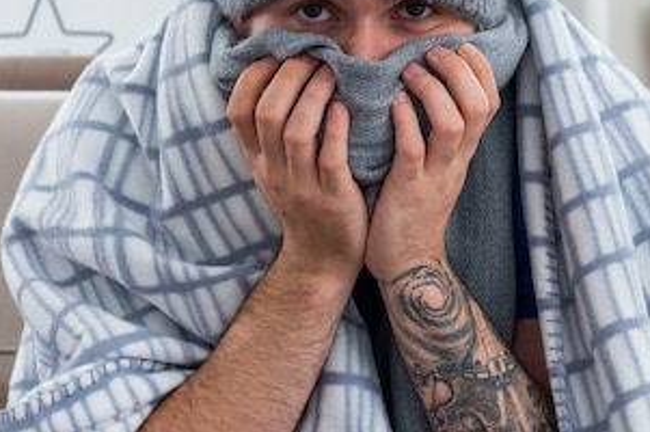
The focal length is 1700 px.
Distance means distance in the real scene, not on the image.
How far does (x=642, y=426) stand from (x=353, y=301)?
27 cm

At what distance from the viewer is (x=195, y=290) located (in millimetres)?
1355

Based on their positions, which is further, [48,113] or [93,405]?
[48,113]

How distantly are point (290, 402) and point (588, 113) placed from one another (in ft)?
1.07

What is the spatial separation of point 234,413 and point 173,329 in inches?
4.1

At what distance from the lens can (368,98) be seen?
1.25 meters

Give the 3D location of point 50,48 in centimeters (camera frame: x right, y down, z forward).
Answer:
(-59, -36, 364)

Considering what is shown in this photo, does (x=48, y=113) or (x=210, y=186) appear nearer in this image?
(x=210, y=186)

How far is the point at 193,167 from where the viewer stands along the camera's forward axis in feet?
4.51

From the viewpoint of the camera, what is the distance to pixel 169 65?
4.59 ft

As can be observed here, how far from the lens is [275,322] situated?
1.32 m

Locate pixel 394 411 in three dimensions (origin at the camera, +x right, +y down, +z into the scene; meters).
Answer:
(0.06, 0.16, 1.40)

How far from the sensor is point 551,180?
4.52ft

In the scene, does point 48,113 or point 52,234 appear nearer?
point 52,234

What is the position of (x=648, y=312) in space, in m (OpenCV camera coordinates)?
(0.26, 0.08, 1.37)

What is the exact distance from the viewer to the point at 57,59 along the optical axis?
2.20m

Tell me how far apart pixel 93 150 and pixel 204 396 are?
0.24 metres

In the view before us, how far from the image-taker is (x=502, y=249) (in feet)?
4.66

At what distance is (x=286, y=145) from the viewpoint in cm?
126

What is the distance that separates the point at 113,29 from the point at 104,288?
230 centimetres

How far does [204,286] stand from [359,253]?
13 centimetres
